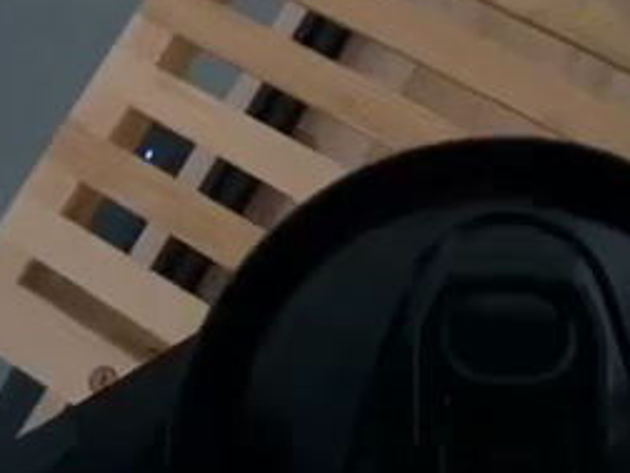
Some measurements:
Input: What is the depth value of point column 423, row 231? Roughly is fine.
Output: Point column 423, row 231 lies at roughly 8 cm from the camera.
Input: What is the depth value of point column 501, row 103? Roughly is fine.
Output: Point column 501, row 103 lies at roughly 23 cm from the camera.
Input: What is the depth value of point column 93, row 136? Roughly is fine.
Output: Point column 93, row 136 lies at roughly 26 cm from the camera.
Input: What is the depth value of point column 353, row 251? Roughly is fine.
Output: Point column 353, row 251 lies at roughly 8 cm from the camera.
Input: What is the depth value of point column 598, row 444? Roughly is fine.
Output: Point column 598, row 444 lies at roughly 7 cm from the camera.
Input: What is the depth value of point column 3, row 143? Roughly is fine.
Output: Point column 3, row 143 lies at roughly 141 cm from the camera.
